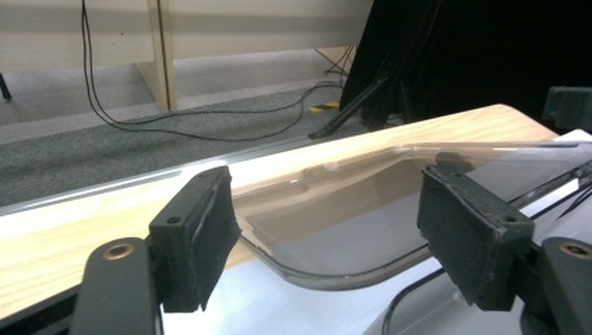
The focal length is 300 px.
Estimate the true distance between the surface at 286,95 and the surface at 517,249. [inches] 63.9 inches
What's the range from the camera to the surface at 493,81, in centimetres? 110.9 centimetres
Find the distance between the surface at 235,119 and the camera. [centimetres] 140.5 centimetres
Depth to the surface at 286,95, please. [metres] 1.637 metres
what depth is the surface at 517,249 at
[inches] 2.7 inches
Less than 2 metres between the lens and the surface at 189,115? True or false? true
